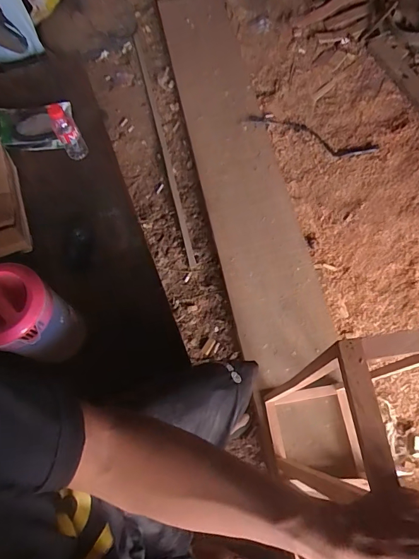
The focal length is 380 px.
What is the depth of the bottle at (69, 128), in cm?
88.8
